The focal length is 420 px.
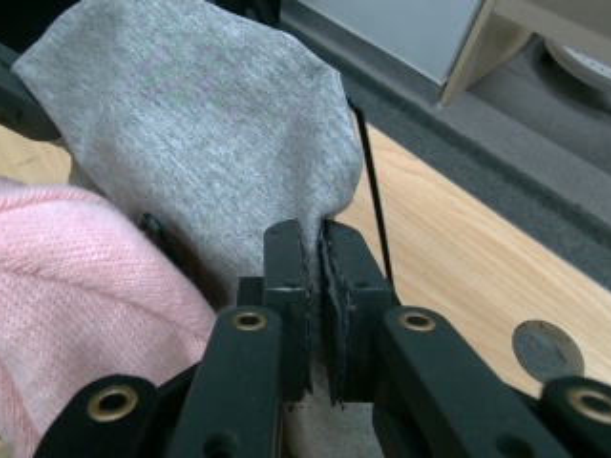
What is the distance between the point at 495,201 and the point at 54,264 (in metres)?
1.25

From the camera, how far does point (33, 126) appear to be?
16.1cm

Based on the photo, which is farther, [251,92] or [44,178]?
[44,178]

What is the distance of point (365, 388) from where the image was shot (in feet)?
0.26

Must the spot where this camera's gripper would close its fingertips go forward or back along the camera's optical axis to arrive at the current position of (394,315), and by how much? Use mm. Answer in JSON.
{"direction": "back", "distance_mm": 41}

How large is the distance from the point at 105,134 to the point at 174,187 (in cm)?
4.4

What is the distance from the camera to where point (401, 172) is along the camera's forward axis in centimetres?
39.5

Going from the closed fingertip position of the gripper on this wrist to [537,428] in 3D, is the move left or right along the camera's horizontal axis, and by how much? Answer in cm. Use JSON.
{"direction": "right", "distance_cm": 2.7}

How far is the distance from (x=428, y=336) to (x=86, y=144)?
5.55 inches

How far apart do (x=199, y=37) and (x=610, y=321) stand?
0.35 meters

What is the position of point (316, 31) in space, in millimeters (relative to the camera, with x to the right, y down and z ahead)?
(37, -752, 1578)

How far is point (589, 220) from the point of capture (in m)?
1.19

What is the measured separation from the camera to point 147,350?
11.1cm

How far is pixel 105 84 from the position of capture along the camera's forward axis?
0.15 meters

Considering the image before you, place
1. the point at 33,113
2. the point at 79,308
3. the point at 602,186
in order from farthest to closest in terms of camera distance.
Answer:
the point at 602,186 > the point at 33,113 > the point at 79,308

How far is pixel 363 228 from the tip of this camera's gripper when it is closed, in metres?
0.24

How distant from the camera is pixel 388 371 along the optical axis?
0.226ft

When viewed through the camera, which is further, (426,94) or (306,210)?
(426,94)

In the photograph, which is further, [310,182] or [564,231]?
[564,231]

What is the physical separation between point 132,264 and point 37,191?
0.03 m

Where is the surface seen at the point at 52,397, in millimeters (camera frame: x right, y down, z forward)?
(-61, 41, 95)

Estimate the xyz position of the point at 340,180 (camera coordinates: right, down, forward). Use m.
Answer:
(0.008, -0.012, 0.103)

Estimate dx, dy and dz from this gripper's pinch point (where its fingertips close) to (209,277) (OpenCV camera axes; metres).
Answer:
(-0.030, 0.009, 0.014)

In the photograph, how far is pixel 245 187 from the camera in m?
0.12

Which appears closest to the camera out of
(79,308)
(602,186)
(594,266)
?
(79,308)

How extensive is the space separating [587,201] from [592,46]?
414mm

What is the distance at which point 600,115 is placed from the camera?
1473 mm
